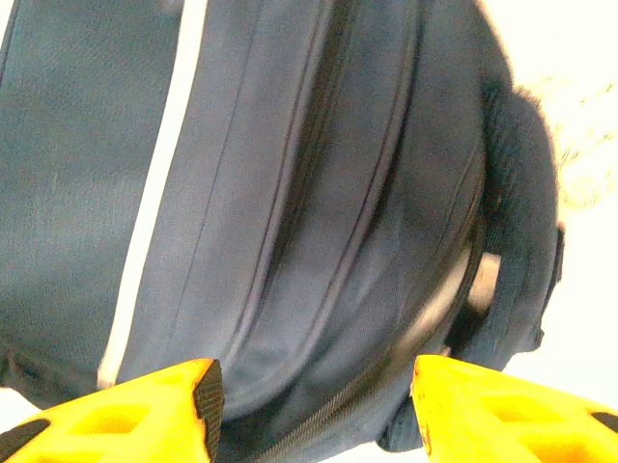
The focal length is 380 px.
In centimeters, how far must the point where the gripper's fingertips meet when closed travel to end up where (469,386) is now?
3.6

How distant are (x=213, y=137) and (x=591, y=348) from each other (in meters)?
0.186

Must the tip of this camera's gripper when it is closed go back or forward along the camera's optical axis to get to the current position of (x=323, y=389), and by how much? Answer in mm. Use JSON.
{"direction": "forward", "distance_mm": 52}

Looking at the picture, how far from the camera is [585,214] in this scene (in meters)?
0.164

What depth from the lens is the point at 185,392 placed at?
0.238 feet

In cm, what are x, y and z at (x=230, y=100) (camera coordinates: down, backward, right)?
(-5.2, -15.0, -3.3)

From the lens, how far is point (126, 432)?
2.44 inches

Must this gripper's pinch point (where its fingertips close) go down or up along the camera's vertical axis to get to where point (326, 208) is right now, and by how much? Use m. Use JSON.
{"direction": "up", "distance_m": 0.044}

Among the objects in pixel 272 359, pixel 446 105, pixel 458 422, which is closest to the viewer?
pixel 458 422

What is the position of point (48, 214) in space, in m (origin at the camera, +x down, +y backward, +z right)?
(-0.008, -0.185, -0.131)

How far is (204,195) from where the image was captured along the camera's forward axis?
0.156 m

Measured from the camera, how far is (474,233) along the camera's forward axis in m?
0.132

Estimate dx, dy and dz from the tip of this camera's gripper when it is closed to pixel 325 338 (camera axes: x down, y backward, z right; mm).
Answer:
(7, -57, 4)

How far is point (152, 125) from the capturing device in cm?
16.5

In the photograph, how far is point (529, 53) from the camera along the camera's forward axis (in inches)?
6.78

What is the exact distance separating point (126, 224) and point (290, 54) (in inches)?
4.09

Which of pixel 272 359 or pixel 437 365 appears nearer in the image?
pixel 437 365

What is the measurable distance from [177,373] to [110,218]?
0.385 ft

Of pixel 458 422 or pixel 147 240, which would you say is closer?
pixel 458 422

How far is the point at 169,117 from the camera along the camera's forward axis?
161 millimetres

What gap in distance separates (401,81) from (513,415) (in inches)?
4.18

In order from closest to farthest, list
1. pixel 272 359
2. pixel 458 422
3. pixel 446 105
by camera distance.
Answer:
pixel 458 422, pixel 446 105, pixel 272 359

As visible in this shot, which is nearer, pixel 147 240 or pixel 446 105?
pixel 446 105

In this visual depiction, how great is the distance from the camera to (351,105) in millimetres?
138

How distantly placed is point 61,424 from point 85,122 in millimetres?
158

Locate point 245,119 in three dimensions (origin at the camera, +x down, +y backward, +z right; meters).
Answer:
(-0.044, -0.148, -0.026)

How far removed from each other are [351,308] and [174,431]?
0.089 metres
